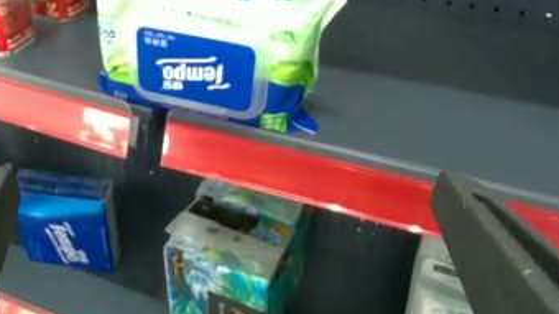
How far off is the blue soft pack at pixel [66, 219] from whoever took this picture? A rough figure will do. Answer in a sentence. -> I'd say 686 millimetres.
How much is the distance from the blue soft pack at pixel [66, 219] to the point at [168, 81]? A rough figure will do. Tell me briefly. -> About 360 millimetres.
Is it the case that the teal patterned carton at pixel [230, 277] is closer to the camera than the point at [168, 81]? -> No
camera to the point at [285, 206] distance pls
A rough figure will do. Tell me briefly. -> Somewhere near 656 millimetres.
